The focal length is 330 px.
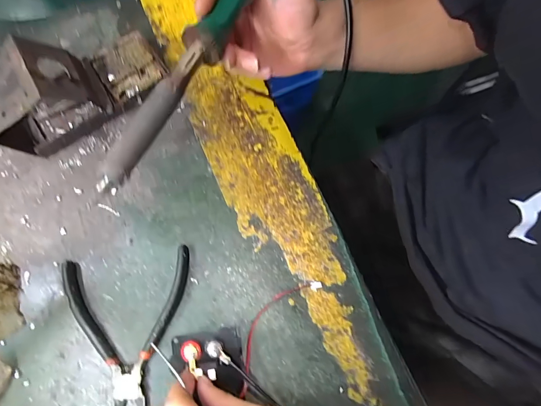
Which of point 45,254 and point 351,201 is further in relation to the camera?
point 351,201

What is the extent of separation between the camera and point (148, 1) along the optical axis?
41.1cm

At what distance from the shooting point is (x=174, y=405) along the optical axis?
19.3 cm

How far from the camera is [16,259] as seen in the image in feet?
0.964

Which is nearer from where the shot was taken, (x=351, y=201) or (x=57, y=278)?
(x=57, y=278)

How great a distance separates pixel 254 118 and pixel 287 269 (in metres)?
0.164

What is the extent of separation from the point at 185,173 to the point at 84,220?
0.361 feet

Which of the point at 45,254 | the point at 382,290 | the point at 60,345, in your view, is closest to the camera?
the point at 60,345

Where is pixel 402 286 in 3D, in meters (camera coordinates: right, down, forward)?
(0.146, 0.095, 0.385)

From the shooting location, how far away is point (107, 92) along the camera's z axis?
34.2cm

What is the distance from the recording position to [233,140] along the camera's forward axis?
35.2 cm

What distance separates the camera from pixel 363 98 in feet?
2.329

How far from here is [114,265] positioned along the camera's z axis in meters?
0.298

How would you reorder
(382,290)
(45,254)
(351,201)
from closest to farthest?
(45,254) < (382,290) < (351,201)

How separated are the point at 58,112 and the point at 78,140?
0.039 m

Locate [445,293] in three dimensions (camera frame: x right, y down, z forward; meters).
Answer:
(0.182, 0.096, 0.366)

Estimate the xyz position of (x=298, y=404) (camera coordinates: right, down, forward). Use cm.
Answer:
(2.3, 16.7, 26.7)

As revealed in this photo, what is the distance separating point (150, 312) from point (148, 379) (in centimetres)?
5.5

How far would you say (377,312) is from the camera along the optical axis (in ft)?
0.979

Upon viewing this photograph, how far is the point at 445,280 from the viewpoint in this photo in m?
0.365

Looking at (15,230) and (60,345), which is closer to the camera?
(60,345)

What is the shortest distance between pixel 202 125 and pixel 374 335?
0.861ft

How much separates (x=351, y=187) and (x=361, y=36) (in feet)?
0.550
